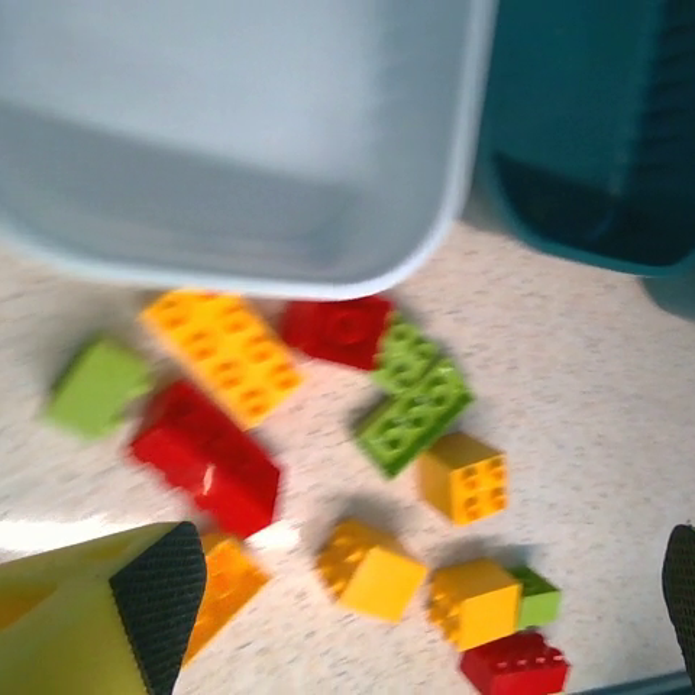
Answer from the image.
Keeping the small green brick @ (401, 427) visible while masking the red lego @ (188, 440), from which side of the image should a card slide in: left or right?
left
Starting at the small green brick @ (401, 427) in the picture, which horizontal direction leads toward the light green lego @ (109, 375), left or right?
left
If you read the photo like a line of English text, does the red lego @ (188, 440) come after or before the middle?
before
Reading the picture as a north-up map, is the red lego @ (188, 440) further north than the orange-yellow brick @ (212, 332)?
no
